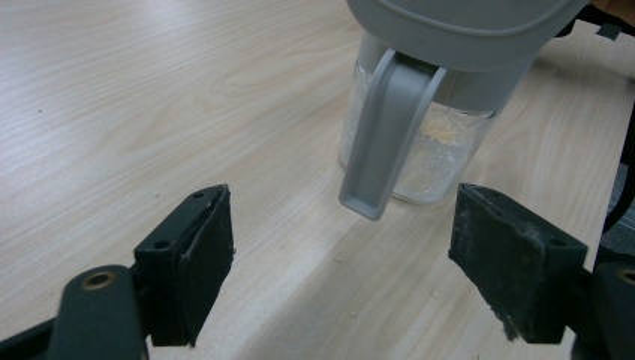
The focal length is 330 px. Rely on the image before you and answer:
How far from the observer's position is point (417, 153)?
0.160 m

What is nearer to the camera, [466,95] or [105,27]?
[466,95]

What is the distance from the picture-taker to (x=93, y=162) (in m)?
0.186

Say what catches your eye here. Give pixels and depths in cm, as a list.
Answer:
- jar [441, 141]: 15.3 cm

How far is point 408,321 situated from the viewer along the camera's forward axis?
145 mm

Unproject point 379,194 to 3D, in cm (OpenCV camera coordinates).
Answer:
(2.7, 0.6, 14.2)

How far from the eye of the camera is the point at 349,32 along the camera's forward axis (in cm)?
33.5

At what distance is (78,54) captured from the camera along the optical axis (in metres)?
0.259

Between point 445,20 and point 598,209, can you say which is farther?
point 598,209

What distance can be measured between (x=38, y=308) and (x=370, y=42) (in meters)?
0.179

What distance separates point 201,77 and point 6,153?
0.129m

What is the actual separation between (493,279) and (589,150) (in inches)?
9.11

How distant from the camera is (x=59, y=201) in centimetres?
16.7

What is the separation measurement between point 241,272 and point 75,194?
0.332 ft

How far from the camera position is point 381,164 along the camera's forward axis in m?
0.134

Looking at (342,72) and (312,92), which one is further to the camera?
(342,72)

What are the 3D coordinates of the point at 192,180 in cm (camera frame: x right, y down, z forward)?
(-7.2, 0.0, 18.5)

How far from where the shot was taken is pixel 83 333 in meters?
0.051
